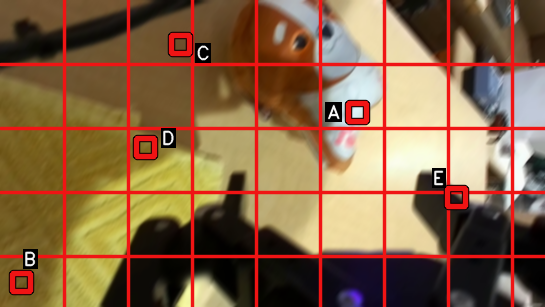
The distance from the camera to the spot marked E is thirteen centimetres.
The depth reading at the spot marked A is twenty centimetres.
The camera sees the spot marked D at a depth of eighteen centimetres.
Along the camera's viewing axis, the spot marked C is twenty centimetres out.
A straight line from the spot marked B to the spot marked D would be eight centimetres long.
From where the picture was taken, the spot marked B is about fourteen centimetres away.
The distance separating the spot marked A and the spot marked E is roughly nine centimetres.
